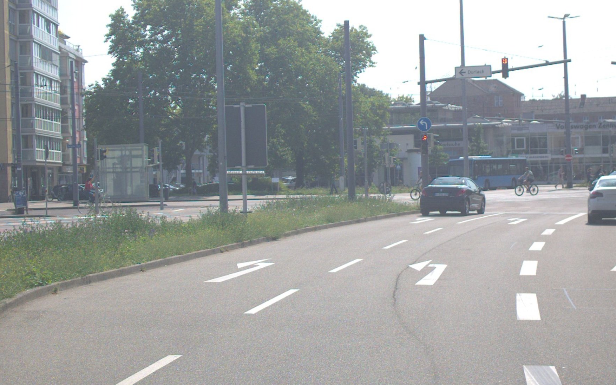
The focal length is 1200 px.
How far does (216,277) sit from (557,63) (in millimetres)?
33895

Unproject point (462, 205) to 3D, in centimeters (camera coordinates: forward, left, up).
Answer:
(4263, -545, -45)

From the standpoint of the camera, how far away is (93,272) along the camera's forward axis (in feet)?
55.8

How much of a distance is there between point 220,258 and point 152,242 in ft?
4.19

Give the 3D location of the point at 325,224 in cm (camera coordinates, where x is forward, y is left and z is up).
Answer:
(3217, -47, -85)

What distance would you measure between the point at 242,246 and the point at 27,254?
327 inches

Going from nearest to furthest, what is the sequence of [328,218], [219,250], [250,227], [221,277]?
[221,277]
[219,250]
[250,227]
[328,218]

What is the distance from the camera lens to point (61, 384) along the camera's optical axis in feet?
29.0

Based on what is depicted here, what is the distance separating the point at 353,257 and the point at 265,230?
4494 millimetres

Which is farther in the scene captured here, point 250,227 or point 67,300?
point 250,227

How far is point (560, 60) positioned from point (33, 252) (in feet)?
119

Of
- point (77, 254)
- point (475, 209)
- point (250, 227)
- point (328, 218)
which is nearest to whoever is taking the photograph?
point (77, 254)

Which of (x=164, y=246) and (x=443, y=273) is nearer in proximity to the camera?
(x=443, y=273)

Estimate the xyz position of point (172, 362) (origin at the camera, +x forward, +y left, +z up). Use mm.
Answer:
(9909, 1112, -1388)

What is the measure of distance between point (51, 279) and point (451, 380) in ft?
25.0

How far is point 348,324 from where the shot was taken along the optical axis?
40.9 feet

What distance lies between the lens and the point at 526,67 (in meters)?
49.4

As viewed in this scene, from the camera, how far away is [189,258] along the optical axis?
69.4 feet

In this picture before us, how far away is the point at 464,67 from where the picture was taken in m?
49.5

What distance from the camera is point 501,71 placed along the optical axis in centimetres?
4955

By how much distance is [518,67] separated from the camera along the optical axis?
49108 mm

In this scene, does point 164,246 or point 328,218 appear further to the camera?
point 328,218

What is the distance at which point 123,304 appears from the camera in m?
14.1
